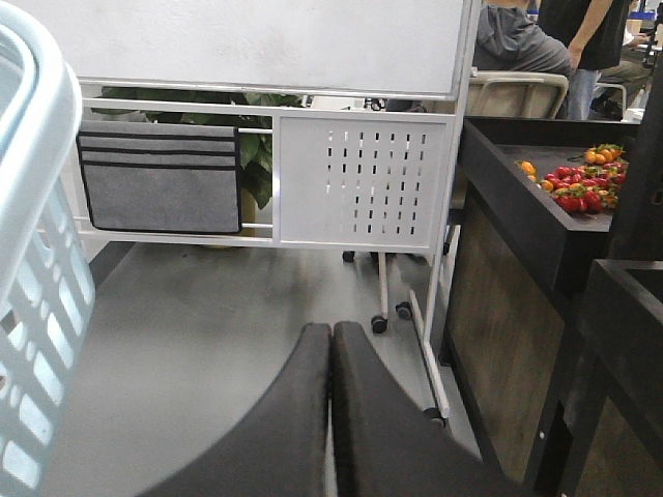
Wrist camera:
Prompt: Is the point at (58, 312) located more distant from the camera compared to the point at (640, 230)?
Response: no

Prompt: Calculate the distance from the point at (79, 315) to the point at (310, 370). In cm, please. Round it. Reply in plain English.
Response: Estimated: 19 centimeters.

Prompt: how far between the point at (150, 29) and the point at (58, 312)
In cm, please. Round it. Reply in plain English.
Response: Best guess: 116 centimeters.

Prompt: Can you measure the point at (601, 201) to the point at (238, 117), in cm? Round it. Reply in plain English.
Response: Around 92 centimeters, point to point.

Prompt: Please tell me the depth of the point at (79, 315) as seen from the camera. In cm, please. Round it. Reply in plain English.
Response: I'd say 25 centimeters.

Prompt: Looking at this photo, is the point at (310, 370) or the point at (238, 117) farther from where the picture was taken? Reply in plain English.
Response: The point at (238, 117) is the more distant one.

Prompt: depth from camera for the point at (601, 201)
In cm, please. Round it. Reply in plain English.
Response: I'd say 100 centimeters.

